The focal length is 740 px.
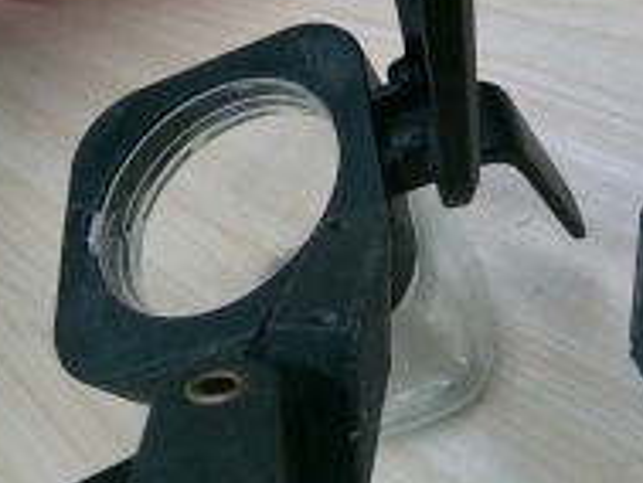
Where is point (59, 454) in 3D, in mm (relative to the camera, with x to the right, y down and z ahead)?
(-81, 67, 255)

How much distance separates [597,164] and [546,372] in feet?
0.21

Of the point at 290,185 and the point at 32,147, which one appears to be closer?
the point at 290,185

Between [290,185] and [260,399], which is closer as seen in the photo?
[260,399]

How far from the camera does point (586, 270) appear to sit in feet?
0.65

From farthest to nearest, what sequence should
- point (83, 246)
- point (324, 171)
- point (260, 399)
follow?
point (324, 171), point (83, 246), point (260, 399)

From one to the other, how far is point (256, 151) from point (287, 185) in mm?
22

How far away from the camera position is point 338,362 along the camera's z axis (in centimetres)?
7.4

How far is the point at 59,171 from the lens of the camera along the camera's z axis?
1.049ft

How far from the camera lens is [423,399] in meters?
0.20

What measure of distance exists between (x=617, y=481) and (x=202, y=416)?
139 millimetres

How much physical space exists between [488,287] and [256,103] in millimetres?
85

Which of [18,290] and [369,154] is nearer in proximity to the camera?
[369,154]

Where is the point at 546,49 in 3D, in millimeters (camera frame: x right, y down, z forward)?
(75, -64, 237)

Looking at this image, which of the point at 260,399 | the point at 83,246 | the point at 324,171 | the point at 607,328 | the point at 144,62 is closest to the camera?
the point at 260,399

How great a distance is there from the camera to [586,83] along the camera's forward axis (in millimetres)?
224

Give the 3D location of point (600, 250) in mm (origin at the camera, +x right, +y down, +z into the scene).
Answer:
(78, 3, 199)

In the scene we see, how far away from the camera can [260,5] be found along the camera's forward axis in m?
0.31

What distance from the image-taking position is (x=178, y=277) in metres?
0.27

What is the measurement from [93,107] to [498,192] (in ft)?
0.62

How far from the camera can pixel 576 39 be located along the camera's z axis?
0.23m

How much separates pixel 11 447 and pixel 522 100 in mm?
202

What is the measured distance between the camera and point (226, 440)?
0.07m
